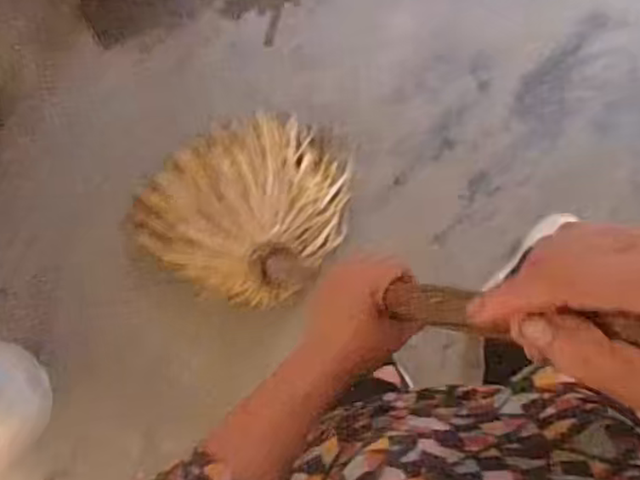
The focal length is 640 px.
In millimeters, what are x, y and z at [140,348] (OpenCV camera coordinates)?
(-407, 246, 1433)

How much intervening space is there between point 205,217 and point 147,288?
30.3 centimetres

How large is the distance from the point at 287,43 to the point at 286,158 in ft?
0.859

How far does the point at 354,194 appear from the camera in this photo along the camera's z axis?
128.5 centimetres

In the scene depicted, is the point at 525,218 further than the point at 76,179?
No

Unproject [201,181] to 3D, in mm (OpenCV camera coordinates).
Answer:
(-235, -116, 1266)

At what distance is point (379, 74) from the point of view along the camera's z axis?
1308 mm

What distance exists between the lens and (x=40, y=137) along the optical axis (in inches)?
53.88

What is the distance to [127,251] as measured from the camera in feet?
4.680

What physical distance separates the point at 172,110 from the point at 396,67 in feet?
1.566

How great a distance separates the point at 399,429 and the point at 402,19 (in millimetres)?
1130

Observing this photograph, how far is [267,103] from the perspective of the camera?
4.414 ft

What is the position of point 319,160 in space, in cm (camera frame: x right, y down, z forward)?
(-0.3, -15.8, 127.2)

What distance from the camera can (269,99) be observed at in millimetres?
1347

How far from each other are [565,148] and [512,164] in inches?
3.95

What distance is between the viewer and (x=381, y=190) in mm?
1289

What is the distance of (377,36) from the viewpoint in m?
1.308

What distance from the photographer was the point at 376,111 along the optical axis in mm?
1300

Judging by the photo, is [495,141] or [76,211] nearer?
[495,141]

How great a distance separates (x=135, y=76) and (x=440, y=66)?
25.03 inches

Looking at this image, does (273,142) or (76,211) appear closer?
(273,142)
